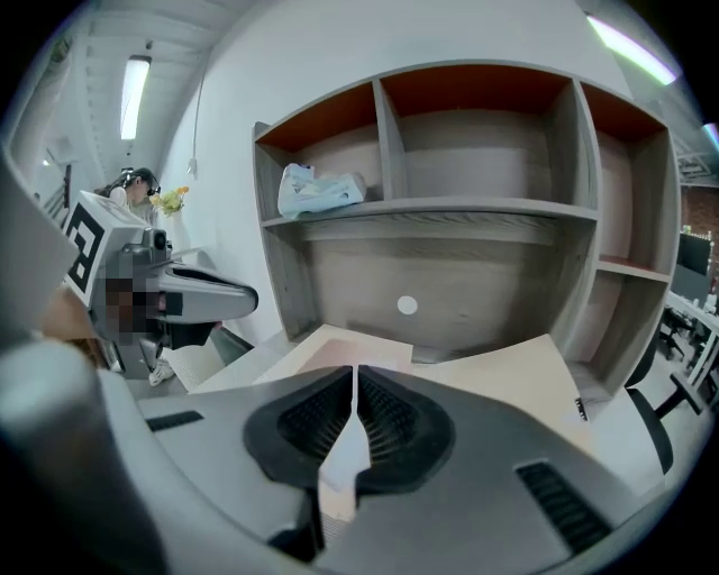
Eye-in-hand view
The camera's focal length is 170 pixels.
1. Camera-to-pixel <398, 352> range?
About 354 mm
2. Where in the image can you see a wooden cubby shelf? It may not be in the frame, in which case answer 'missing'.
<483, 208>
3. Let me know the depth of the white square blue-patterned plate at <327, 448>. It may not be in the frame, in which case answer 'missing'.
missing
4. What's the range from the camera to pixel <263, 280>?
About 634 mm
